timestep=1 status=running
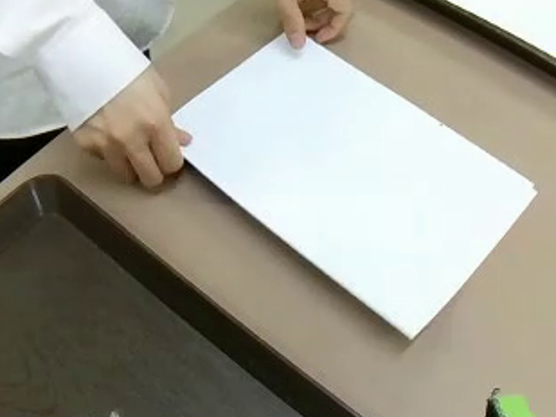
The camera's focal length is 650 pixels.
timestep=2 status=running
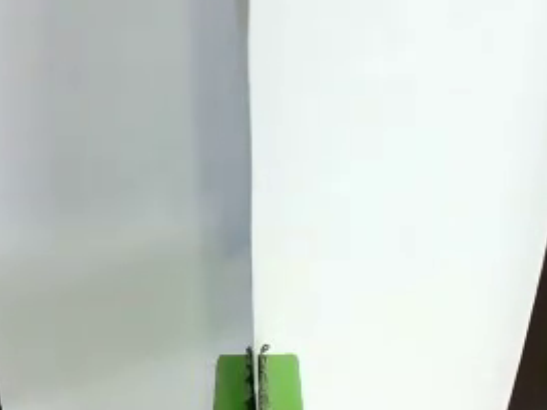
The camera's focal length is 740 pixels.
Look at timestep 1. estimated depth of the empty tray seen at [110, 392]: 44.4 cm
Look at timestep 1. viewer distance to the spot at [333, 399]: 43.1 cm
